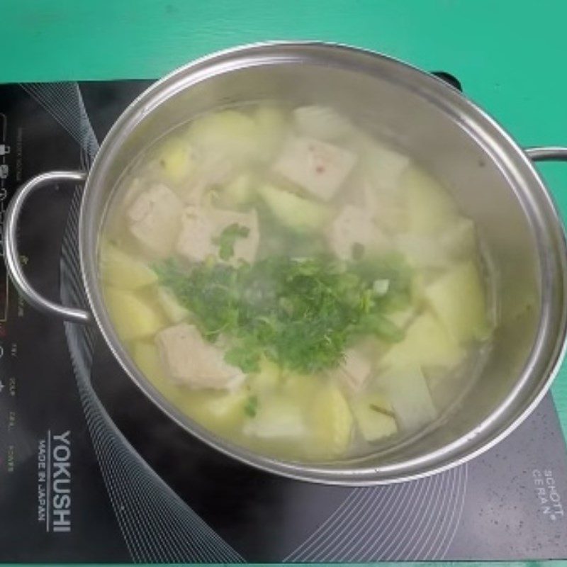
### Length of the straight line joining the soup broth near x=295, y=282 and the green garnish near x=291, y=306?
1.5 cm

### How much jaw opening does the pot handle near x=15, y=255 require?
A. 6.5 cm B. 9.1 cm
A.

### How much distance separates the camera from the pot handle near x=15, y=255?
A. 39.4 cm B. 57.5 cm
B.

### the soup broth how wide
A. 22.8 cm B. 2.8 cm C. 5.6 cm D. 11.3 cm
A.

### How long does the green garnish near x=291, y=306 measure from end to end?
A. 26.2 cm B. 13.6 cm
B.

